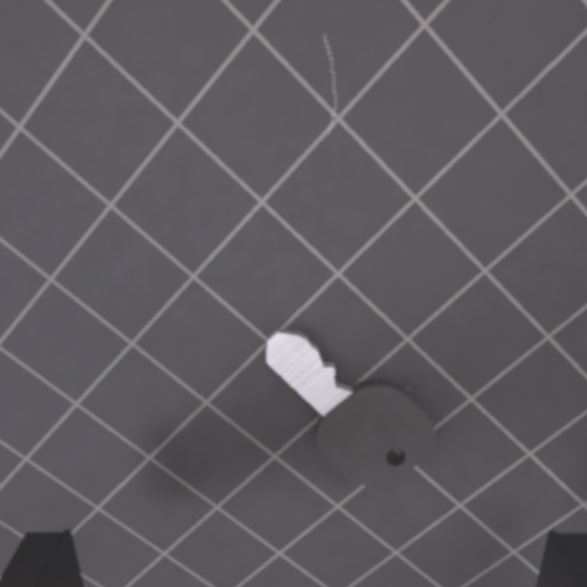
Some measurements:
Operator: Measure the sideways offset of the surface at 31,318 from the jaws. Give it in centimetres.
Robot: Best guess: 5.1 cm left.
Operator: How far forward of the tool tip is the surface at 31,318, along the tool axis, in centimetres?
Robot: Close to 2.3 cm.
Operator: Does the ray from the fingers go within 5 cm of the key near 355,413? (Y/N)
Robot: Y
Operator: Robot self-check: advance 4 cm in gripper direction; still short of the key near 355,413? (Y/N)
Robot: N
